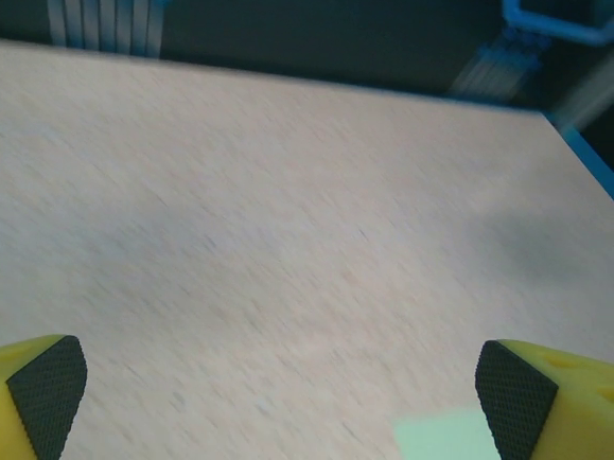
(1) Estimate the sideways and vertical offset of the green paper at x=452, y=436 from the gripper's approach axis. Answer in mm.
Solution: Right: 148 mm / down: 262 mm
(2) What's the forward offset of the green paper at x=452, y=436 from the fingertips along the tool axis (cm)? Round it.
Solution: 16 cm
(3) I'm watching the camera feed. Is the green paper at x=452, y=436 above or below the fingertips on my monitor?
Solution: Below
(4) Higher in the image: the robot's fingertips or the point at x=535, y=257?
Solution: The point at x=535, y=257
